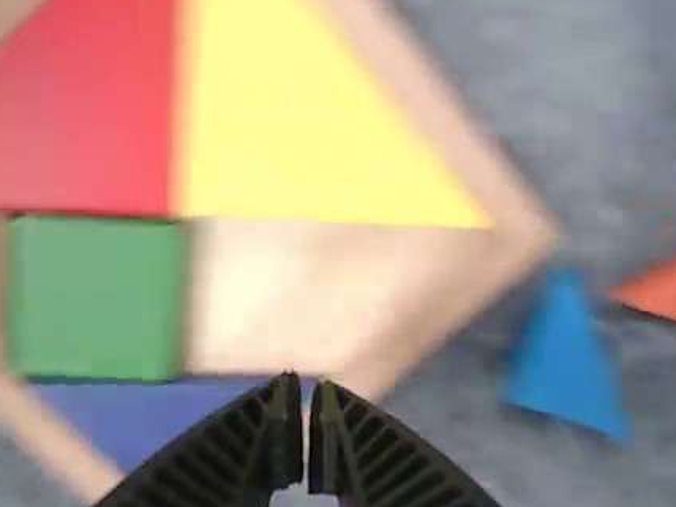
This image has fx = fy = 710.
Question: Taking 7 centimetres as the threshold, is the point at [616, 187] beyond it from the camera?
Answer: yep

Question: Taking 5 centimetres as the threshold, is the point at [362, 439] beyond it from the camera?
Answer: yep

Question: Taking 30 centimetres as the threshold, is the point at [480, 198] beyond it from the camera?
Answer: nope

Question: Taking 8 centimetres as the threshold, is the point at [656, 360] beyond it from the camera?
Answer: yep

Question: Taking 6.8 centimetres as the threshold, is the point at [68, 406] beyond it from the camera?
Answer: yep

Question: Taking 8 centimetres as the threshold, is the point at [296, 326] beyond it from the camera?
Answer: yep

